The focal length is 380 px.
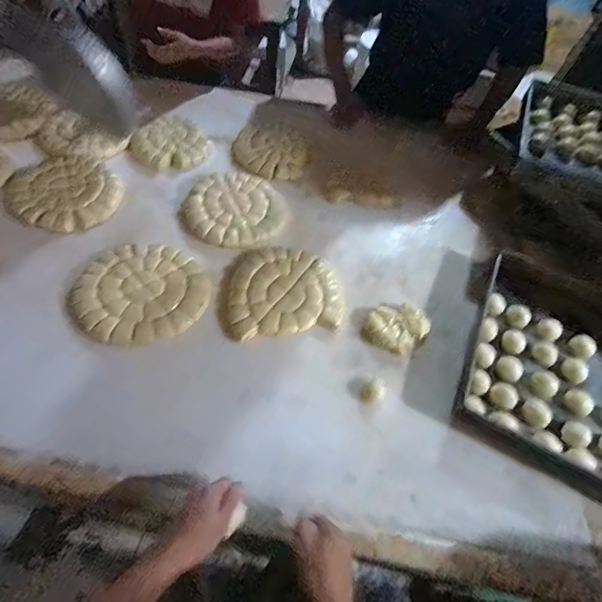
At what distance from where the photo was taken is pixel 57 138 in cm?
94.1

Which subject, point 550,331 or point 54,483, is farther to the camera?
point 550,331

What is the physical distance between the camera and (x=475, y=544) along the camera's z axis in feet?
2.141

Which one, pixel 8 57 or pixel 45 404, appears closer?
pixel 45 404

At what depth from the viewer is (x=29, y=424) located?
69.1 centimetres

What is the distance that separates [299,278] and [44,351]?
1.711 ft

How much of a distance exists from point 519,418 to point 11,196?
3.900ft

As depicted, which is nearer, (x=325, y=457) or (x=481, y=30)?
(x=325, y=457)

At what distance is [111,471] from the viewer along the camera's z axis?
2.101 ft

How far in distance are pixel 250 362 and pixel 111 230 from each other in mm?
459

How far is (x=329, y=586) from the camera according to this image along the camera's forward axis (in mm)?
507

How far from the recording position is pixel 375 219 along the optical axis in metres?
0.977

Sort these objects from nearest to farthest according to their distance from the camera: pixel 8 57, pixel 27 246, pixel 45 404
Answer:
1. pixel 45 404
2. pixel 27 246
3. pixel 8 57

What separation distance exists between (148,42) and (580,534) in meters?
1.426

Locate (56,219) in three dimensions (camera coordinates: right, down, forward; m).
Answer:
(-0.578, -0.193, 0.842)

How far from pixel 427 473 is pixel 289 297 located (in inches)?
15.92

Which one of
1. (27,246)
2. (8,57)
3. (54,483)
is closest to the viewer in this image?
(54,483)

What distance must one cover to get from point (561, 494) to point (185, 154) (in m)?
1.094

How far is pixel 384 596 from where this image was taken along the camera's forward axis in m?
1.260

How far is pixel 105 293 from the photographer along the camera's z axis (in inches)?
29.74

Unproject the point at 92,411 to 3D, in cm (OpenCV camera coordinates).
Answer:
(-40.0, 20.8, 71.8)

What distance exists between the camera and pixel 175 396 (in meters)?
0.740

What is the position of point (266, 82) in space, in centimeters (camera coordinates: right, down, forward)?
(-19.4, -121.8, 199.0)
